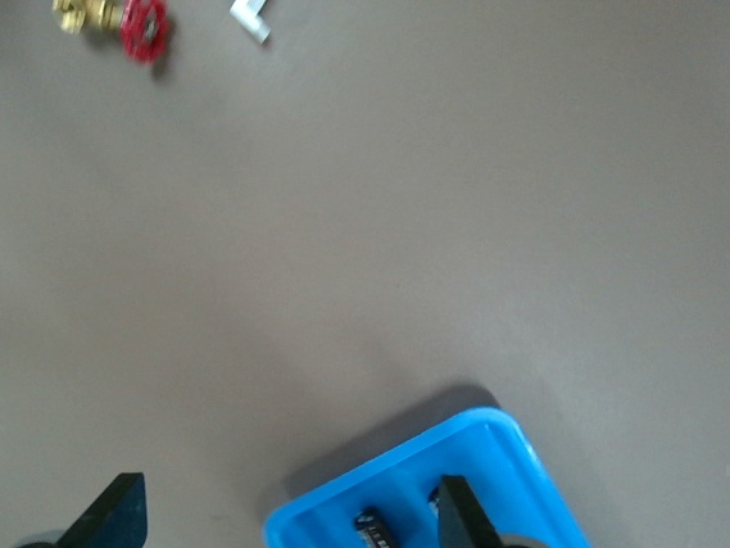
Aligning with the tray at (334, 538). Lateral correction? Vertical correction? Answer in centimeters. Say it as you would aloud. Right by two centimetres, down by twenty centimetres.
